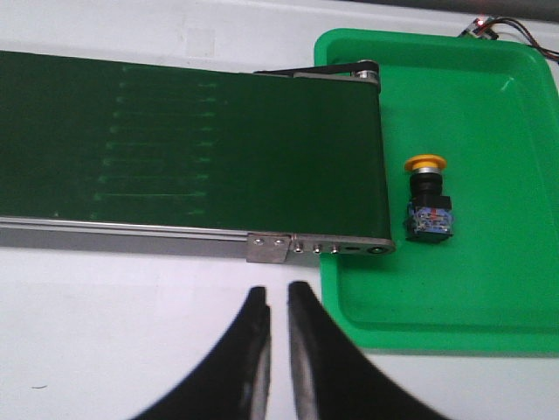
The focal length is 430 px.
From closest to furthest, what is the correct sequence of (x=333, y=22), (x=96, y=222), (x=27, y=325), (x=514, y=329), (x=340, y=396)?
(x=340, y=396)
(x=96, y=222)
(x=27, y=325)
(x=514, y=329)
(x=333, y=22)

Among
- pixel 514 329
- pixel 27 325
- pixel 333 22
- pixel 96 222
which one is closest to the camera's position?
pixel 96 222

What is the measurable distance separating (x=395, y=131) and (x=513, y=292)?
18.9 cm

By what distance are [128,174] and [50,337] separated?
14.0cm

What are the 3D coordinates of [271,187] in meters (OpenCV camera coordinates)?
(-0.004, -0.010, 0.335)

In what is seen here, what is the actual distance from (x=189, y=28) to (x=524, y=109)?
1.250 feet

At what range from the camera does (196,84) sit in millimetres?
365

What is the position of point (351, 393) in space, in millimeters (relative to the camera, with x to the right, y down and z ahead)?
(11, 29, 66)

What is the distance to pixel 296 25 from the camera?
0.499m

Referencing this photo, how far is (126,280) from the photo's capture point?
359 mm

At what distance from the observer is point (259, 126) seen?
0.356 metres

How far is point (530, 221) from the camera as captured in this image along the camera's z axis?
0.422 m

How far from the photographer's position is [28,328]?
1.099ft

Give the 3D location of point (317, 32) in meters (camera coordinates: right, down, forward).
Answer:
(0.047, -0.192, 0.497)

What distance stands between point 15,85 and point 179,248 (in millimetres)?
183

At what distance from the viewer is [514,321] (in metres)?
0.376

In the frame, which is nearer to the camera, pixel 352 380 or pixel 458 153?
pixel 352 380

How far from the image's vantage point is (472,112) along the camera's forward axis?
1.555 ft

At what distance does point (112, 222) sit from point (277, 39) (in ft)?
0.950

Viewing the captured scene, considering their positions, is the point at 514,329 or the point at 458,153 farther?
the point at 458,153

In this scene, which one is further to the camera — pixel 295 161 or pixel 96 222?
pixel 295 161

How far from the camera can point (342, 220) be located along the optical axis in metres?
0.329

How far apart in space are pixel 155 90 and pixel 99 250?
0.468 ft
